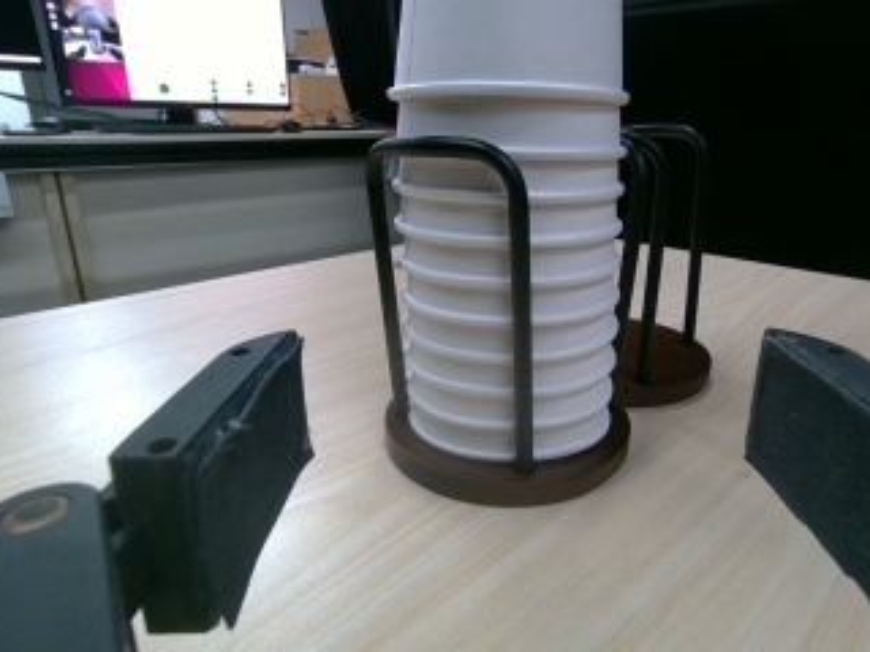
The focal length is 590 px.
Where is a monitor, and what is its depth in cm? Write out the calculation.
Location: (172, 55)
Opposite edges: (53, 61), (286, 61)
Apparent size = 286 − 53 = 233 px
Physical size ≈ 61.9 cm
Depth = focal length × physical size ÷ apparent size = 590 × 61.9 ÷ 233 = 156.7 cm
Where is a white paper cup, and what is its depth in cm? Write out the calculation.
Location: (479, 39)
Opposite edges: (401, 43), (621, 43)
Apparent size = 621 − 401 = 220 px
Physical size ≈ 7.4 cm
Depth = focal length × physical size ÷ apparent size = 590 × 7.4 ÷ 220 = 19.8 cm
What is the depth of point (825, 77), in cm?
71.7
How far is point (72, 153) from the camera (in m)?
1.120
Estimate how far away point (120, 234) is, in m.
1.316
